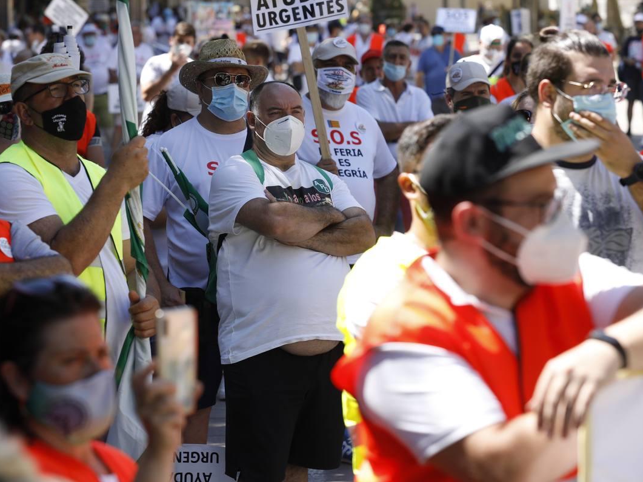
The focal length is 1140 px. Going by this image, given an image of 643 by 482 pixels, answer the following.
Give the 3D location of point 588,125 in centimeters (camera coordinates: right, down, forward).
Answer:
(81, -35, 345)

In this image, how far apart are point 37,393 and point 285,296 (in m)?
2.32

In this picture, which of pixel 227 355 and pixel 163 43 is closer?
pixel 227 355

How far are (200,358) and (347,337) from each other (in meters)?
2.43

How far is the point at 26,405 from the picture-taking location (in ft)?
7.55

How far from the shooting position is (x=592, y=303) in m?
2.45

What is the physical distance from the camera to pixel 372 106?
956cm

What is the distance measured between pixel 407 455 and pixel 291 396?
237 centimetres

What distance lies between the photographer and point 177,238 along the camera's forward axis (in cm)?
558

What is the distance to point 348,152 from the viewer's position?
23.1 feet

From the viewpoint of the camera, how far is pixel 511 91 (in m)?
9.77

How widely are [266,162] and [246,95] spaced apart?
3.58 ft

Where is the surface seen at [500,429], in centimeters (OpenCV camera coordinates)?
(33, 34, 209)

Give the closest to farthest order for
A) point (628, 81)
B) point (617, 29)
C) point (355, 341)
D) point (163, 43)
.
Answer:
point (355, 341) < point (628, 81) < point (163, 43) < point (617, 29)

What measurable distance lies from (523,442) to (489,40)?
437 inches

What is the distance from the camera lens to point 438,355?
7.06 ft

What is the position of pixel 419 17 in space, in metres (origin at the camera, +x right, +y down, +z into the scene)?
(2.76, -6.30, 32.01)

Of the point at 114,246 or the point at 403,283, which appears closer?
the point at 403,283

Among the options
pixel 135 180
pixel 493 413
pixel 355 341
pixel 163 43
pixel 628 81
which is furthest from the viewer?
pixel 163 43

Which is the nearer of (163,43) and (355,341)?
(355,341)

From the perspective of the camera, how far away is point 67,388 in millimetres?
2288

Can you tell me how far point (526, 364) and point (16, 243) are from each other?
221cm

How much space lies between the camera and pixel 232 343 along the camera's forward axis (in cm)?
462
